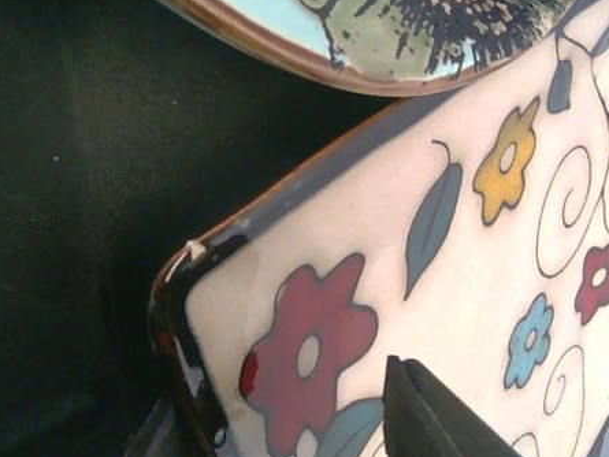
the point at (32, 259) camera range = 7.2 centimeters
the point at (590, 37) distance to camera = 15.5 centimeters
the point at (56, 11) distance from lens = 6.6 centimeters
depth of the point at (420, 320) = 13.4 centimeters
